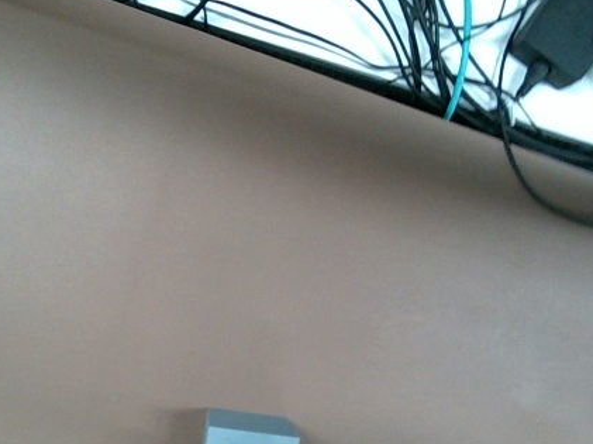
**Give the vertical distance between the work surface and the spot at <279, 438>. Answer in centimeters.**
8 centimetres

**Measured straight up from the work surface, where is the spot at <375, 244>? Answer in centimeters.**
0 centimetres

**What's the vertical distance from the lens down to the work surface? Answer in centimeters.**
60 centimetres

